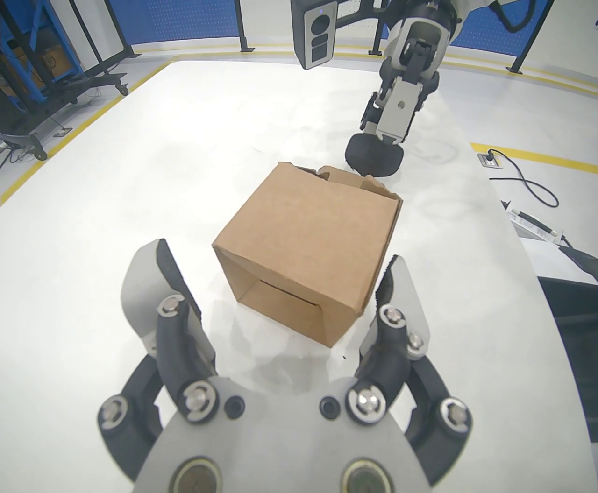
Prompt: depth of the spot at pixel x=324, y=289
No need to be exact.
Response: 4 in.

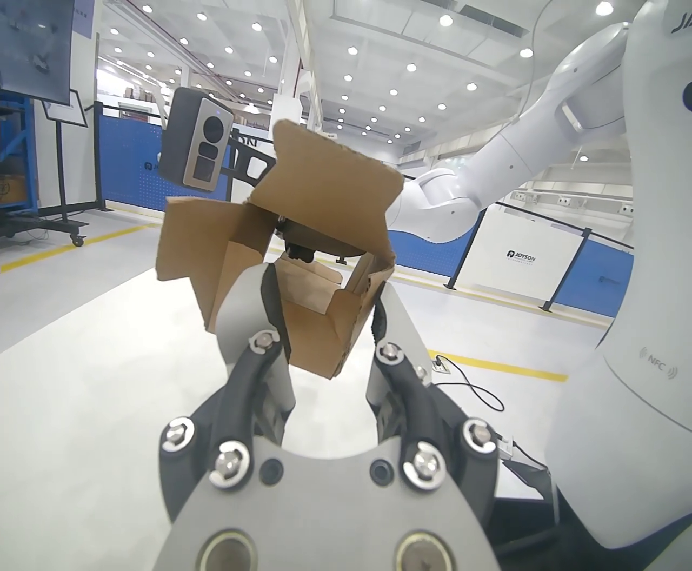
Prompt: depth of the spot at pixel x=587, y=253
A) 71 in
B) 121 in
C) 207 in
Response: B

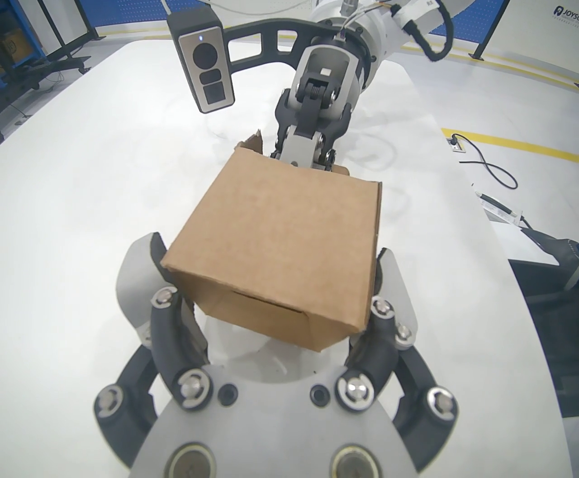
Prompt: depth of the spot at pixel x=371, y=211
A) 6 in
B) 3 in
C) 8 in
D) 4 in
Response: D

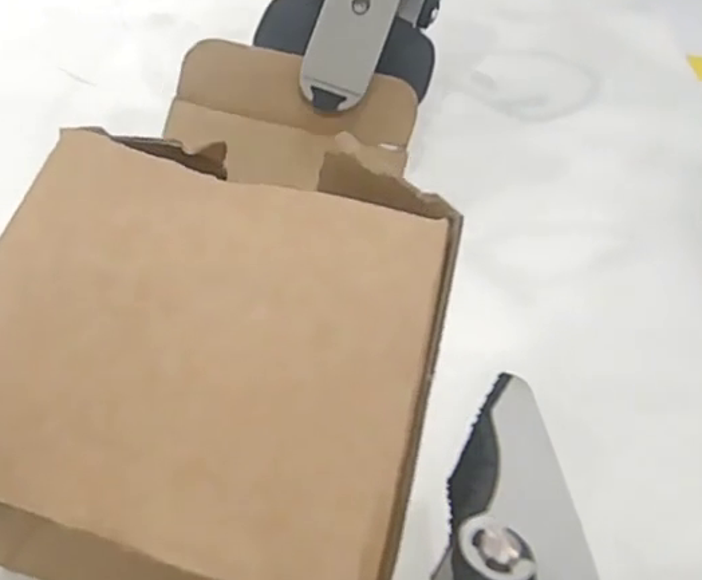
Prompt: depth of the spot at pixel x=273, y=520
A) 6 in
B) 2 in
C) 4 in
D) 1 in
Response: C

